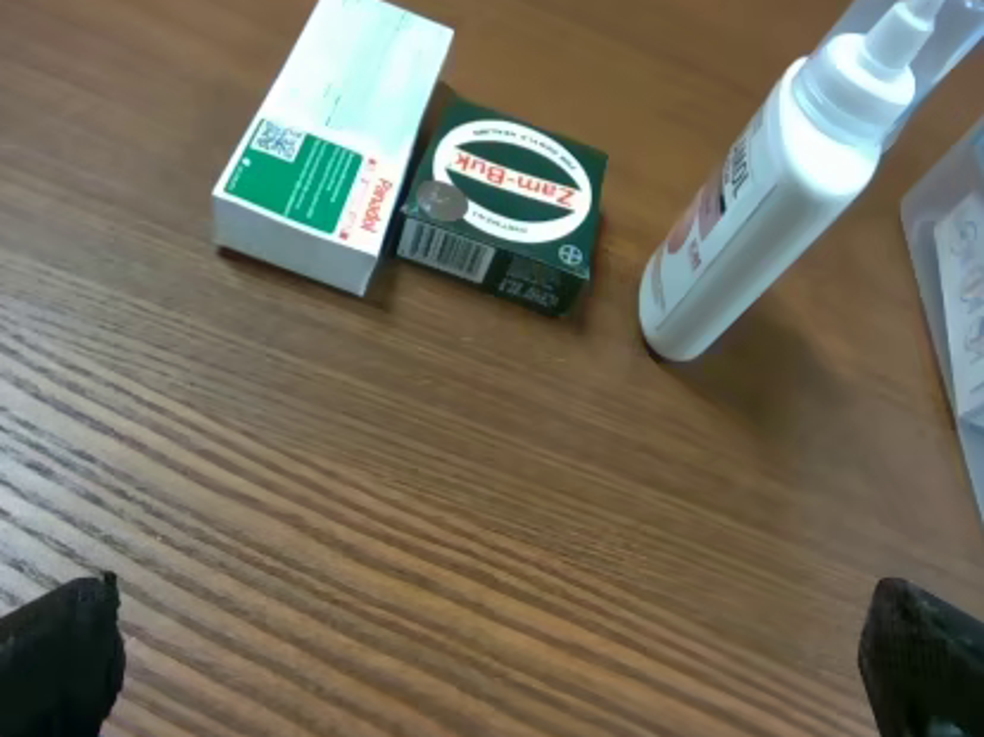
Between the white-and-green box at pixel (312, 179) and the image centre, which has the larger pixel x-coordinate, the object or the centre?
The centre.
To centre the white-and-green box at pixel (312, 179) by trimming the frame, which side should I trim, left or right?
Right.
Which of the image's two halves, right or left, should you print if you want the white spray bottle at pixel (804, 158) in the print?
Right.
